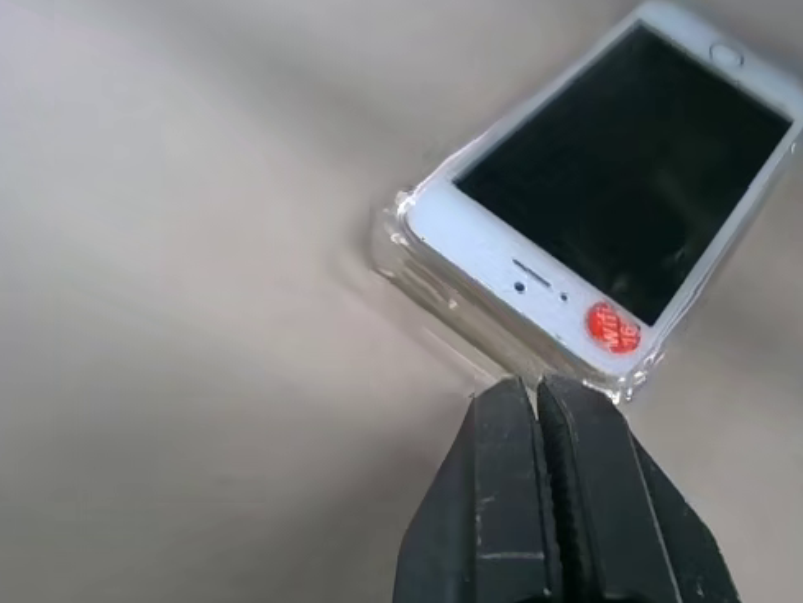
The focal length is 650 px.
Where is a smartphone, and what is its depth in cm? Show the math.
Pixel: (585, 219)
Endpoints: (500, 121), (715, 265)
Apparent size = √((715 - 500)² + (265 - 121)²) = 259 px
True size ≈ 5.5 cm
Distance = focal length × true size / apparent size = 650 × 5.5 / 259 = 13.8 cm
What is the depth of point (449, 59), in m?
0.15
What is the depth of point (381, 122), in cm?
13.8
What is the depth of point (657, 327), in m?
0.12
